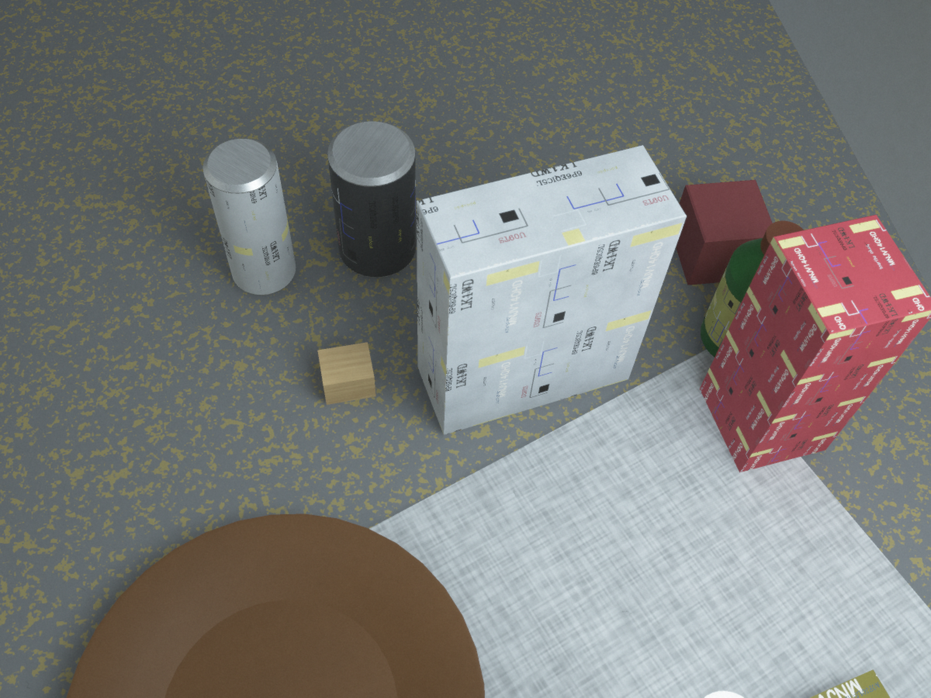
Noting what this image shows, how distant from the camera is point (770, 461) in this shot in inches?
28.49

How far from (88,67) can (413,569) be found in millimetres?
604

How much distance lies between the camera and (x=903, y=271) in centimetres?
59.1

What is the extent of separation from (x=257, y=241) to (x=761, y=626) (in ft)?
1.506

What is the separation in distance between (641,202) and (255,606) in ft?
1.215

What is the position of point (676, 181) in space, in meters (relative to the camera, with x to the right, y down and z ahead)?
(0.194, -0.153, 0.885)

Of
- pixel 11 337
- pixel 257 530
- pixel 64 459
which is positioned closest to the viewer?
pixel 257 530

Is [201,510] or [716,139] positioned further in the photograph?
[716,139]

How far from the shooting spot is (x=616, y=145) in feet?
2.973

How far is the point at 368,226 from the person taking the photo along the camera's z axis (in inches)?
29.60

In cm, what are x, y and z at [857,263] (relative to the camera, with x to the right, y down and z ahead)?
(24.1, -5.3, 59.3)

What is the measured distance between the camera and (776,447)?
2.302ft

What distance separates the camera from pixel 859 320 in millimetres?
570

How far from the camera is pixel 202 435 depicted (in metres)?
0.729

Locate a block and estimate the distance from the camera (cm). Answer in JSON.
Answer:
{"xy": [347, 373], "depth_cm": 72.9}

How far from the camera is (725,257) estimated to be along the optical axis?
2.603 feet

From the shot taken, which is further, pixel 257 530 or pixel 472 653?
pixel 257 530

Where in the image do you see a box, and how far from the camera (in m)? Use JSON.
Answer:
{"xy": [812, 340], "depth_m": 0.584}

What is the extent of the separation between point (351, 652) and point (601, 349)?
0.276 meters
